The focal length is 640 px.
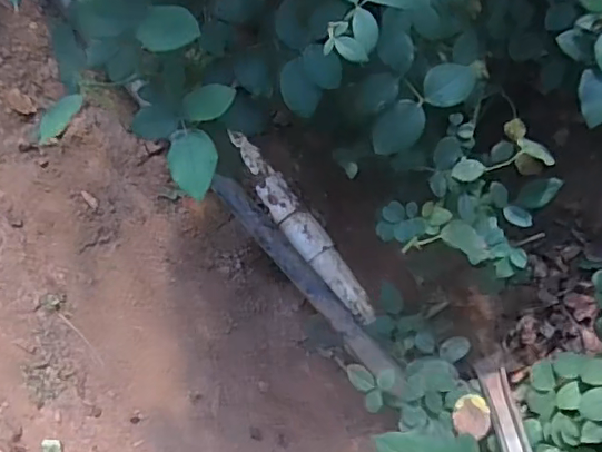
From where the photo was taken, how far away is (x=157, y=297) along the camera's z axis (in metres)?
0.865

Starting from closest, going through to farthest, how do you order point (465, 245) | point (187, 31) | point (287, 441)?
point (187, 31) < point (465, 245) < point (287, 441)

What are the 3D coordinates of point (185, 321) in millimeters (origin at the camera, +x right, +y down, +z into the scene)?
(-155, 127, 856)

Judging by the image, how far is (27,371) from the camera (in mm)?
853

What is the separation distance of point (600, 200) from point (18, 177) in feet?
2.615

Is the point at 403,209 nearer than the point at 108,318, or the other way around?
the point at 403,209

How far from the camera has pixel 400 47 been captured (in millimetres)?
554

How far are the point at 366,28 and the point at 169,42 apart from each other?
0.147m

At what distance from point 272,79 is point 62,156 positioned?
17.31 inches

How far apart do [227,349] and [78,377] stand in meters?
0.203

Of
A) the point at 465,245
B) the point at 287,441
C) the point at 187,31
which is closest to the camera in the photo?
the point at 187,31

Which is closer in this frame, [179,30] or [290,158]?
[179,30]

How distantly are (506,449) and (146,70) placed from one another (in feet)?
1.632

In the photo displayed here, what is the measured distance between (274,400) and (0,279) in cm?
40.9

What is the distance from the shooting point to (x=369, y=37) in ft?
1.546

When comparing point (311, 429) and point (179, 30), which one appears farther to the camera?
point (311, 429)

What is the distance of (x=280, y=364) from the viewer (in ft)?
2.761

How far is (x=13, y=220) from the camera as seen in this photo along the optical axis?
0.892 meters

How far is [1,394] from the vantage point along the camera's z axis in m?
0.851

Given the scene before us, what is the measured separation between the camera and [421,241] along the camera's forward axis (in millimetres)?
619

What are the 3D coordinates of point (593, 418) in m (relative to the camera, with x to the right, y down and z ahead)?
(0.294, 0.193, 0.642)

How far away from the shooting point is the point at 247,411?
32.75 inches

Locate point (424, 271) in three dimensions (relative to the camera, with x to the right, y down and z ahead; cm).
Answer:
(16.4, 6.0, 85.0)
